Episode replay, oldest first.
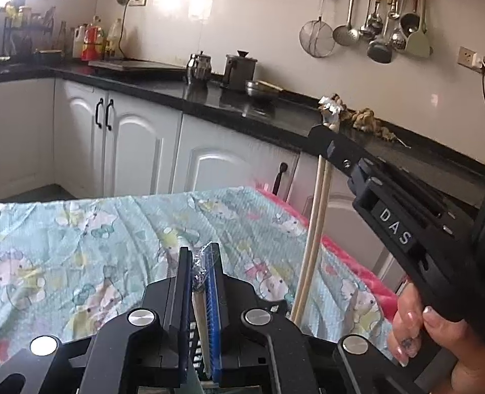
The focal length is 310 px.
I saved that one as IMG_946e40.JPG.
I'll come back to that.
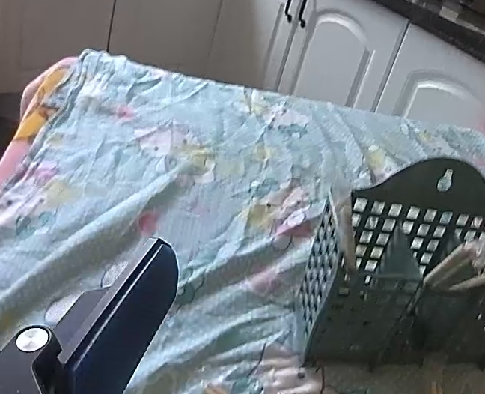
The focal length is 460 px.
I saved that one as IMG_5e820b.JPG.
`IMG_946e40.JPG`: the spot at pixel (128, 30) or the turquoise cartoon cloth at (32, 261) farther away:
The spot at pixel (128, 30).
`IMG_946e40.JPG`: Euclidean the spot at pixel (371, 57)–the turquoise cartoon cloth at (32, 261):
1.280 m.
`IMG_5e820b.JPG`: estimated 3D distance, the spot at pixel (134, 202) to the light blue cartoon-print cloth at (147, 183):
0.040 m.
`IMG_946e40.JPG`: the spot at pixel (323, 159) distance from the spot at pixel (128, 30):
1.895 m.
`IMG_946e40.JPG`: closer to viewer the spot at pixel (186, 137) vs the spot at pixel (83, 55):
The spot at pixel (186, 137).
